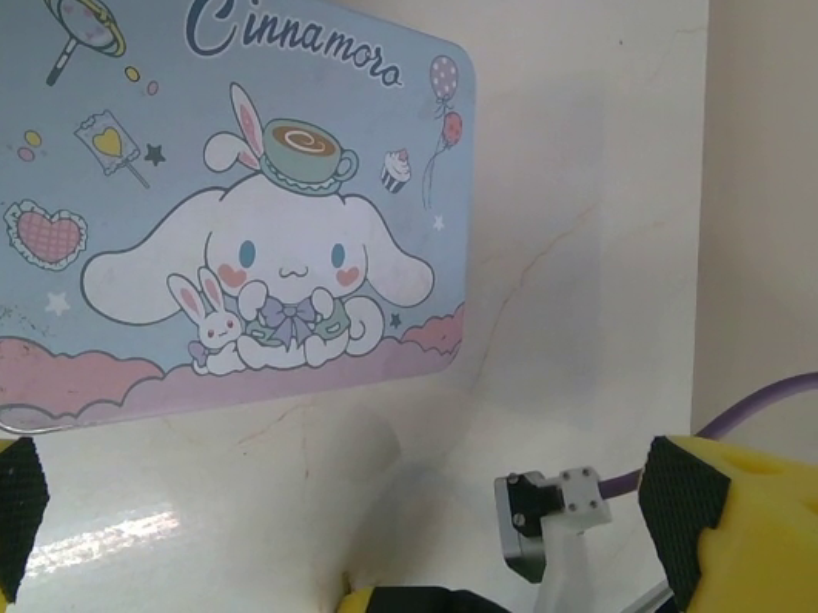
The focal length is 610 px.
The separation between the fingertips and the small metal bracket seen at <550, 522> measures 22.0 cm.
